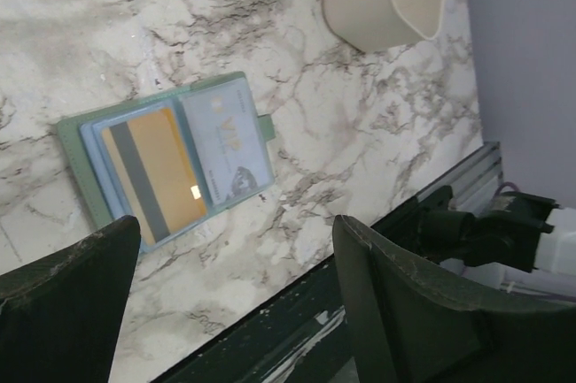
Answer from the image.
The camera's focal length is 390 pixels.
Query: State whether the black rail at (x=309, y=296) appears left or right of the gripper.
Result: right
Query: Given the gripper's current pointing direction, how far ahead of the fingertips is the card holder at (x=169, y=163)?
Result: 101 millimetres
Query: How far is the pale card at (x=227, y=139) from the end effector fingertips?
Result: 161 millimetres
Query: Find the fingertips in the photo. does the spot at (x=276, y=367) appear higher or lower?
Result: lower
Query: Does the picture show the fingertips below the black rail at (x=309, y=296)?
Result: no
